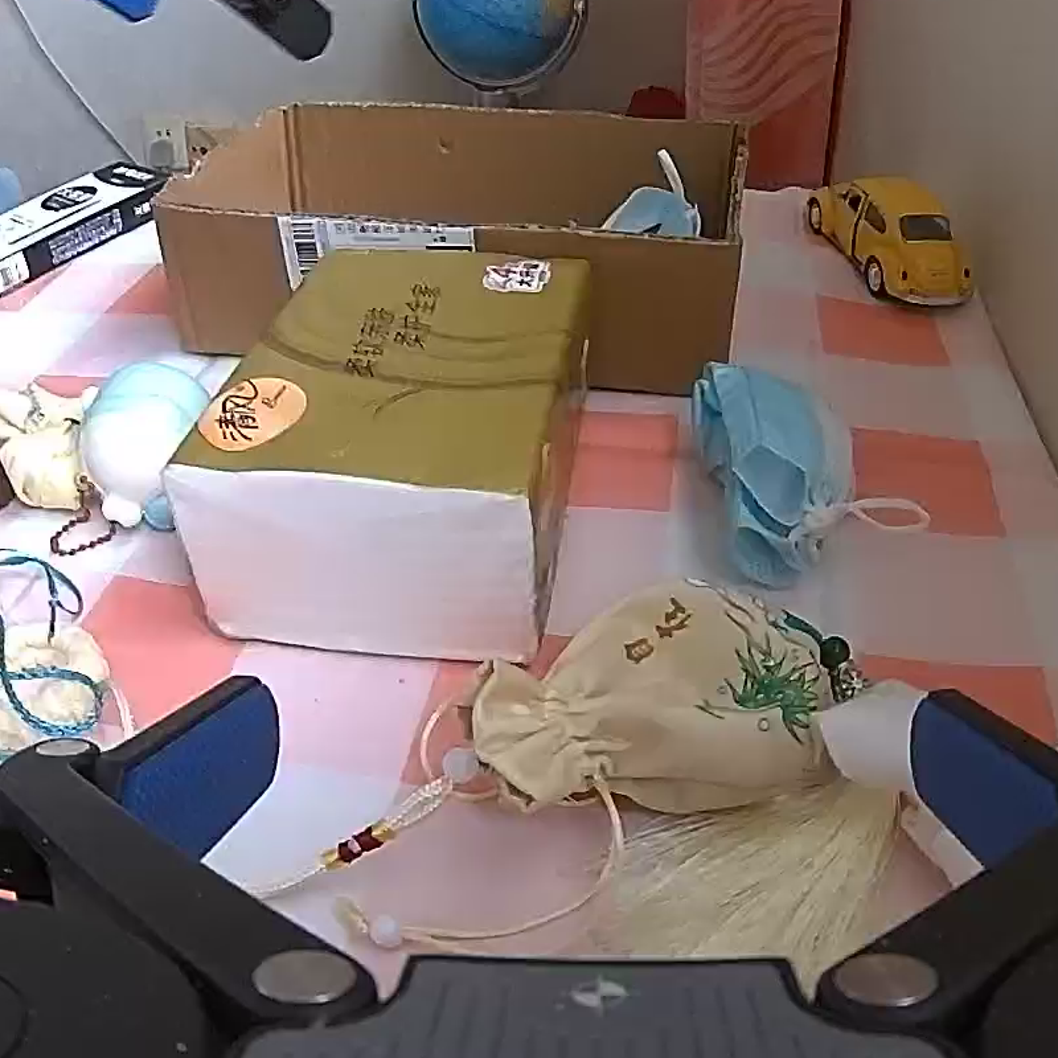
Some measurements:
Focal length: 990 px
Check whether the width of the beige pouch near (694, 693) is under 7 inches.
Answer: yes
For my depth test, please say which of the globe near (496, 7) and the beige pouch near (694, 693) is the farther object.
Answer: the globe
how far is the globe near (496, 7) from the yellow toy car near (893, 228) in real life
Answer: 31.6 inches
What's the camera depth reading for the yellow toy car near (893, 228)?
Answer: 17.0 inches
distance the beige pouch near (694, 693) and the box near (511, 180)
Answer: 12.2 inches
